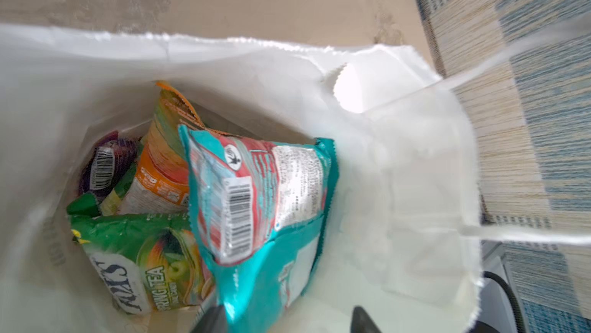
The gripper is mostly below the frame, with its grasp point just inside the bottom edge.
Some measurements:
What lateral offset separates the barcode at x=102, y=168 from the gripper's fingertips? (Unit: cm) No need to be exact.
Left 15 cm

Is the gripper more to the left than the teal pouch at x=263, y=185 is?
No

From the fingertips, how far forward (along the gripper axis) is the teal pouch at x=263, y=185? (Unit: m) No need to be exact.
About 0.06 m

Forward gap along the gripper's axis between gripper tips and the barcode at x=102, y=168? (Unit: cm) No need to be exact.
About 14 cm

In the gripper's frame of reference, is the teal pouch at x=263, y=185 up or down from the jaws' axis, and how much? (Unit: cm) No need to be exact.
Up 2 cm

